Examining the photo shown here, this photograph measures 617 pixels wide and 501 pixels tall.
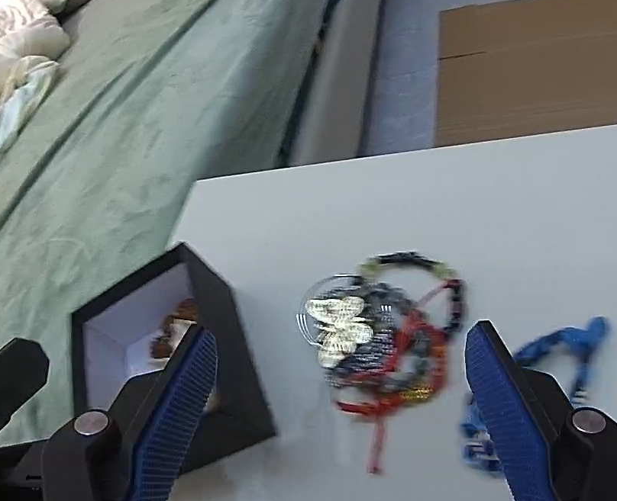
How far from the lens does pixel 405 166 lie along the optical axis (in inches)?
12.75

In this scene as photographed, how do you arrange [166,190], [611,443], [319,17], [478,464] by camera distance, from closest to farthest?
[611,443] → [478,464] → [166,190] → [319,17]

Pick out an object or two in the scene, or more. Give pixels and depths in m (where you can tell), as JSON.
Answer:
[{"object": "blue chain", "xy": [566, 337]}, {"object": "box", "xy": [232, 334], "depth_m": 0.288}]

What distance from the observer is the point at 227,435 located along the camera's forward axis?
0.786 ft

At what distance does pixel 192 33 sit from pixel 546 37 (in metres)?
0.841

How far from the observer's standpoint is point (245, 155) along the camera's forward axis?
0.530 m

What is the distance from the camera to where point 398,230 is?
0.298 metres

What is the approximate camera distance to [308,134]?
692 millimetres

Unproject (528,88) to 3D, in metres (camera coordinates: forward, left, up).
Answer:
(0.904, -0.479, 0.351)

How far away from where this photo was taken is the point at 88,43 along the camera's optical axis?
3.321 ft

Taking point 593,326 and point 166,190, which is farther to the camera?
point 166,190

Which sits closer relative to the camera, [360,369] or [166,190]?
[360,369]

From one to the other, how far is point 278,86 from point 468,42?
2.357ft

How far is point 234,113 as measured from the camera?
516 mm

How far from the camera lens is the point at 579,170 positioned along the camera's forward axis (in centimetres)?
25.6

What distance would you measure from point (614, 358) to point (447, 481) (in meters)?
0.102

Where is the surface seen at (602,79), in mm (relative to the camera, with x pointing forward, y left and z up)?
(818, -632, 359)

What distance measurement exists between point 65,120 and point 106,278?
18.85 inches
